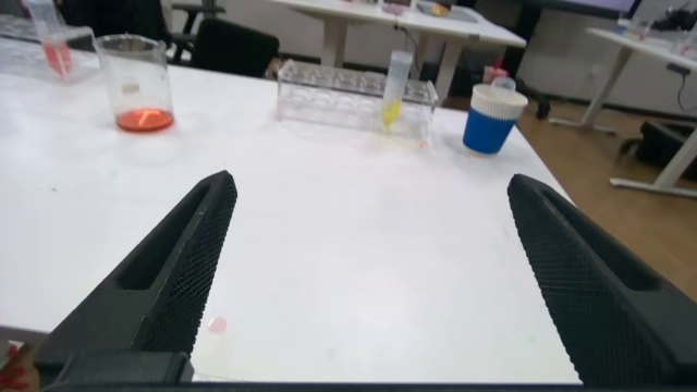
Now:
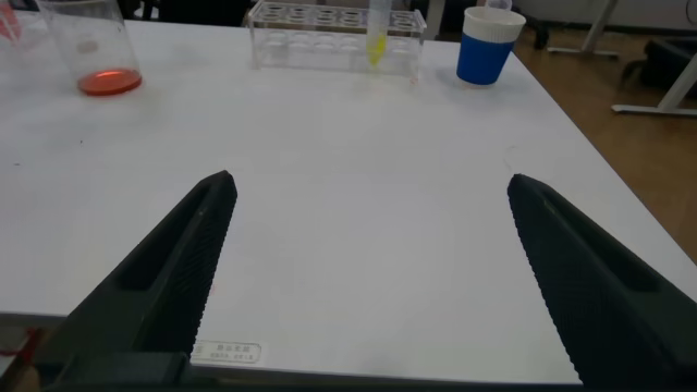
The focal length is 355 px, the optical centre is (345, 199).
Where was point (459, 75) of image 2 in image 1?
[464, 143]
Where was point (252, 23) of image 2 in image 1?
[280, 80]
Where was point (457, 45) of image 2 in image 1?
[465, 115]
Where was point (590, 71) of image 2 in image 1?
[589, 144]
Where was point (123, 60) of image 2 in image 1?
[161, 102]
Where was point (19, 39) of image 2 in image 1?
[68, 74]
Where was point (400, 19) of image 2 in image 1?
[414, 88]
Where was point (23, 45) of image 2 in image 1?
[70, 79]
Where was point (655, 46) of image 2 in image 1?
[650, 127]
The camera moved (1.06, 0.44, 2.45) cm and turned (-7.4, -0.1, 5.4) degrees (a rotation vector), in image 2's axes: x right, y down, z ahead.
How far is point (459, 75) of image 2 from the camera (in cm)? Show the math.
In image 1: (464, 143)
Lens distortion: small
Corrected for the turn = (464, 143) rotated by (7.4, 0.1, -5.4) degrees = (460, 83)
Disparity in y = 83 - 75 = 8 px, too small to triangulate
Estimated depth ≈ 51.6 cm
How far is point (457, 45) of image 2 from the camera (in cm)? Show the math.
In image 1: (465, 115)
Lens distortion: small
Corrected for the turn = (465, 115) rotated by (7.4, 0.1, -5.4) degrees = (460, 53)
Disparity in y = 53 - 45 = 8 px, too small to triangulate
Estimated depth ≈ 61.8 cm
